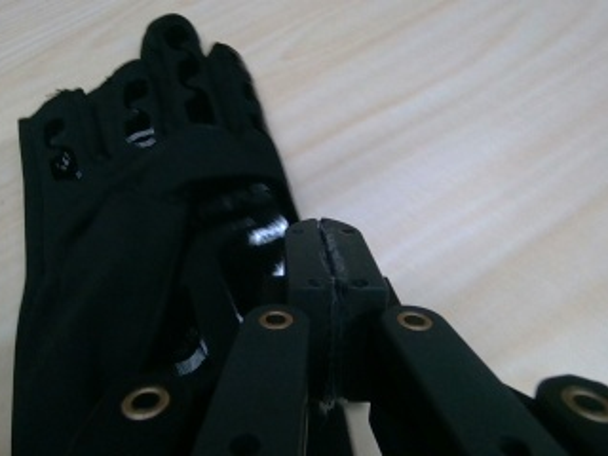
camera to the point at 75,84 distance pls
A) 19 centimeters
B) 33 centimeters

A

camera to the point at 348,19 distance pls
A) 41 centimeters
B) 10 centimeters
C) 21 centimeters
D) 82 centimeters

C

camera to the point at 605,284 distance pls
A) 26 centimeters
B) 14 centimeters

B

